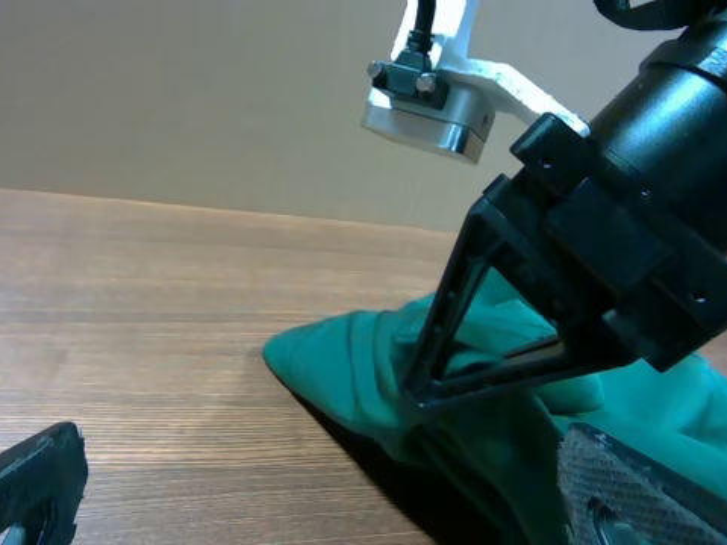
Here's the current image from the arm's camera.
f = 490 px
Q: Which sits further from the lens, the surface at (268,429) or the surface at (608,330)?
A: the surface at (268,429)
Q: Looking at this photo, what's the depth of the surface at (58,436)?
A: 83 mm
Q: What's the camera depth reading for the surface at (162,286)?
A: 432 mm
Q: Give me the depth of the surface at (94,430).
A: 286 mm
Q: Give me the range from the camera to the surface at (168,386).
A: 332 mm
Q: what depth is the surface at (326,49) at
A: 536 mm
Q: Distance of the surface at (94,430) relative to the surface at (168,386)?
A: 56 mm
